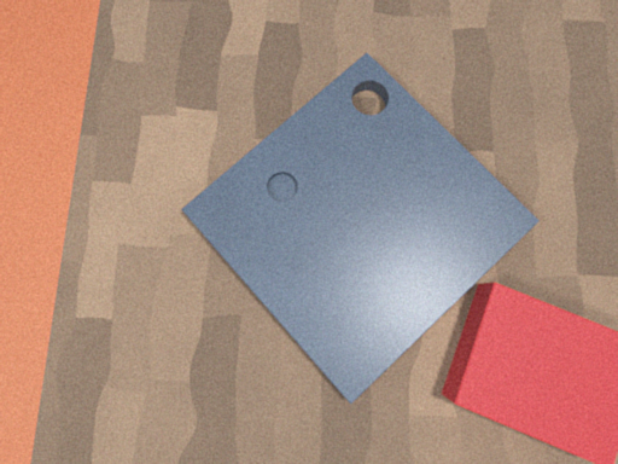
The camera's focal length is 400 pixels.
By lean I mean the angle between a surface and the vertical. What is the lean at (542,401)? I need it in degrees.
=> 90
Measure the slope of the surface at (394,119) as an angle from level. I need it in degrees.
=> 0
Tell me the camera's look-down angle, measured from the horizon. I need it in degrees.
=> 80
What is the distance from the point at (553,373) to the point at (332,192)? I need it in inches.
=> 7
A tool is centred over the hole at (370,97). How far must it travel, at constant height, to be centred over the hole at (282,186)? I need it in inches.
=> 3
